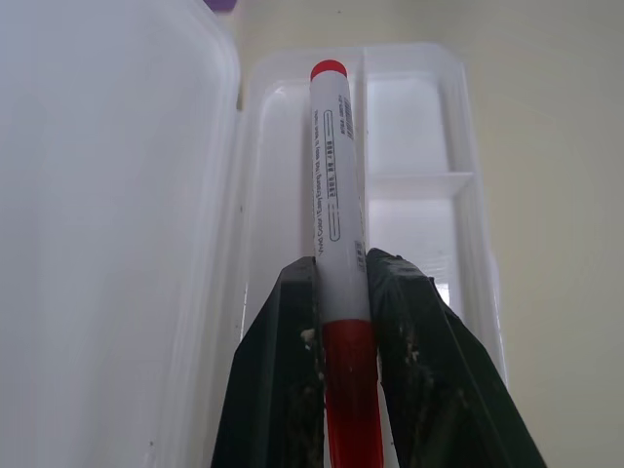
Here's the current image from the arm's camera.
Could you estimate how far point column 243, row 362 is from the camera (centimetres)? 6.4 centimetres
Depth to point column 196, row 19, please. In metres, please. 0.145 metres
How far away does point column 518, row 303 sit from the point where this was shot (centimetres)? 12.5 centimetres
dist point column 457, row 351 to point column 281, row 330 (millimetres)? 29 millimetres
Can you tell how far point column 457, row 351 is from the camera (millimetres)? 62 millimetres
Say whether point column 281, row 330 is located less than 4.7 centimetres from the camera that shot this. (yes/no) no
